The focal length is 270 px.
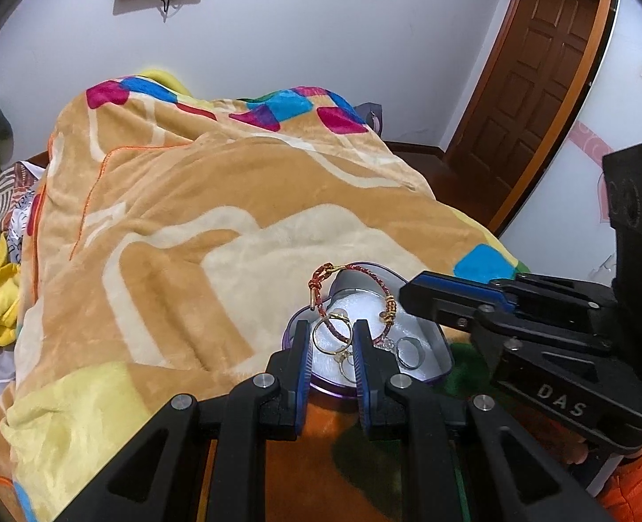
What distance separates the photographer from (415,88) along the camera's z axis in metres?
1.466

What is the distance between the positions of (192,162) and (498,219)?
1254 millimetres

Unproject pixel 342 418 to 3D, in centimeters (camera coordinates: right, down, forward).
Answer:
(1.2, 9.2, 14.1)

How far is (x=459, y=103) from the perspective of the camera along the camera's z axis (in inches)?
65.29

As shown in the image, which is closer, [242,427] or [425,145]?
[242,427]

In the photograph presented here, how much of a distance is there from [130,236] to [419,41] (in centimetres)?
180.8

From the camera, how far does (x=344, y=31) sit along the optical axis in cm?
103.6

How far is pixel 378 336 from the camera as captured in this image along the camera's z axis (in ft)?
0.540

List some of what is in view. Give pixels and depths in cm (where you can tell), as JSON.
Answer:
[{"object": "wooden door", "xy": [528, 86], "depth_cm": 109.3}, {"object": "heart-shaped purple jewelry box", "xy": [442, 369], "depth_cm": 14.0}, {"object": "silver ring", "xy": [409, 352]}, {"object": "red braided bracelet", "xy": [369, 271]}]

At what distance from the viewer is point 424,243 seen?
10.36 inches

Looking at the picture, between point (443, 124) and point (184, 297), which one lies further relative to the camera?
point (443, 124)

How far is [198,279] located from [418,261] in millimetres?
192

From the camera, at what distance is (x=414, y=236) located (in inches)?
10.52

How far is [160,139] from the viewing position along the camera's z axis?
0.357m

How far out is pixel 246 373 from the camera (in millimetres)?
147

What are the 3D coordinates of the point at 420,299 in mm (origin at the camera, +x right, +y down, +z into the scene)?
(49, 19, 128)

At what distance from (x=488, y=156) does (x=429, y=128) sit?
0.505m

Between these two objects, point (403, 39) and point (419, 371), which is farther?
point (403, 39)
